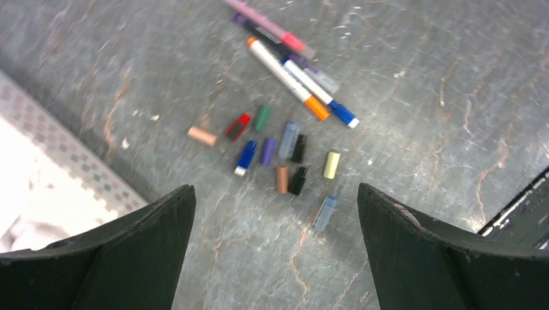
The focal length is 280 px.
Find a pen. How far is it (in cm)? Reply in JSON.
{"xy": [257, 48], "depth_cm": 30.9}
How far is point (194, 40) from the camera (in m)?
0.32
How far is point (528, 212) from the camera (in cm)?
34.2
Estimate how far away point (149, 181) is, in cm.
32.8
